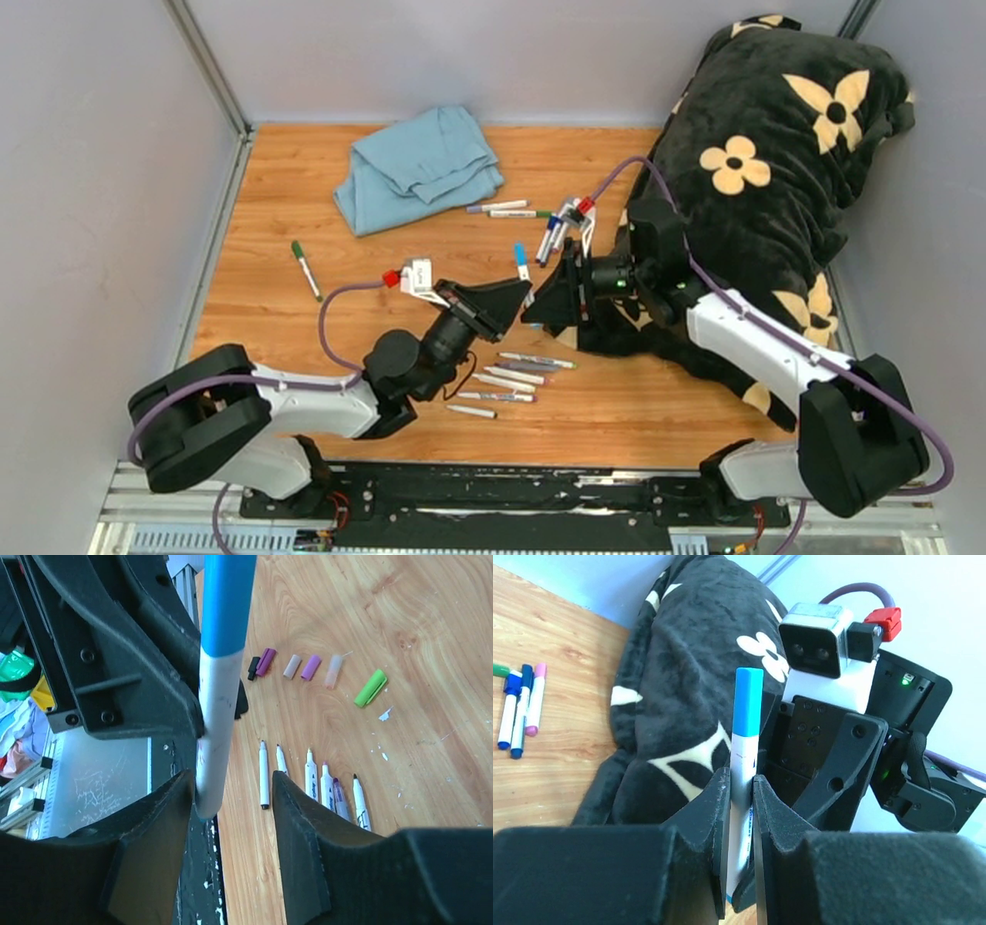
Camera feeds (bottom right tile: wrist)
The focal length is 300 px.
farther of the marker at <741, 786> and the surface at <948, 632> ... the surface at <948, 632>
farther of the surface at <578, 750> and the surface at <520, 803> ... the surface at <578, 750>
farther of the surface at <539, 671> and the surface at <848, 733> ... the surface at <539, 671>
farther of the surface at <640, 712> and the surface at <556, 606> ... the surface at <556, 606>
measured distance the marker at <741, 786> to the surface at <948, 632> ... 694 mm
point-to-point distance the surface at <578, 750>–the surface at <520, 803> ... 103 mm
